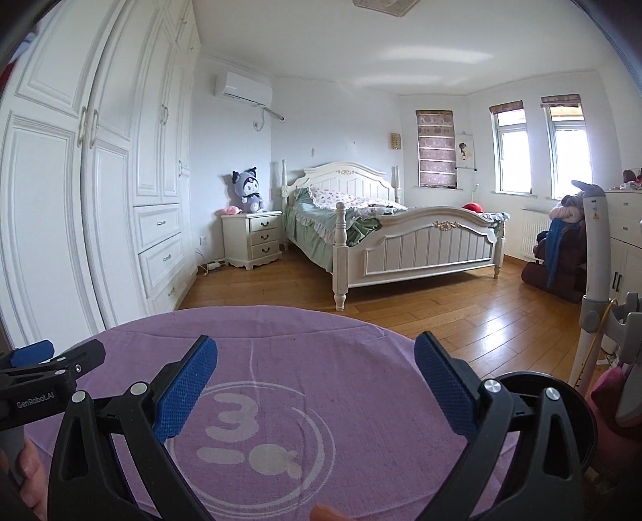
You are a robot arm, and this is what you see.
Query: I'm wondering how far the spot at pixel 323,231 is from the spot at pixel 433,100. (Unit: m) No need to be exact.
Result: 3.59 meters.
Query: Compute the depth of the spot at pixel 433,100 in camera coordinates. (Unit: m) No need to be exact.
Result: 3.32 meters.
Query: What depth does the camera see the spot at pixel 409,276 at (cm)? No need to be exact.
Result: 181 centimeters.
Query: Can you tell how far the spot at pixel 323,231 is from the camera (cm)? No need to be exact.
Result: 182 centimeters.
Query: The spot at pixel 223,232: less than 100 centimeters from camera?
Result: No.
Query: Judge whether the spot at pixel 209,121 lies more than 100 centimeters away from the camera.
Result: Yes.
